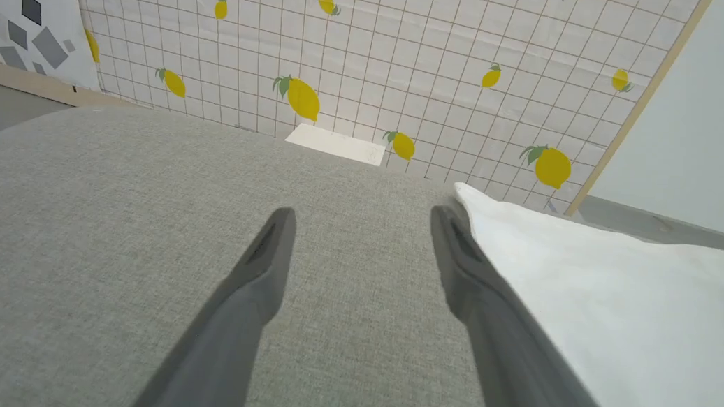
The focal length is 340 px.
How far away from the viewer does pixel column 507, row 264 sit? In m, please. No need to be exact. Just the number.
0.23
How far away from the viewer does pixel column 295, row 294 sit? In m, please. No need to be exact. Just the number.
0.19
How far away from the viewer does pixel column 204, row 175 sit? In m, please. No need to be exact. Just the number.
0.26
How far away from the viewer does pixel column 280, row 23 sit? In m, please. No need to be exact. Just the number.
0.72
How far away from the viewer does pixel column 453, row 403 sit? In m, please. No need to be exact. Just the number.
0.16
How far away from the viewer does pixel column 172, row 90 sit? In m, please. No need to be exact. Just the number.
0.86
